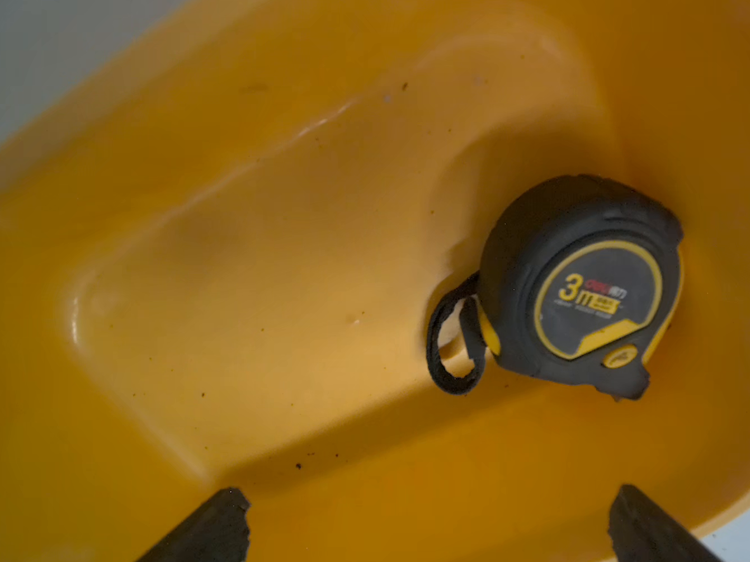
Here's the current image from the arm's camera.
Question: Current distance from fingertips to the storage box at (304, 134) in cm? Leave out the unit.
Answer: 11.0

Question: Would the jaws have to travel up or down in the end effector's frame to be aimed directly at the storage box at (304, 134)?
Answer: up

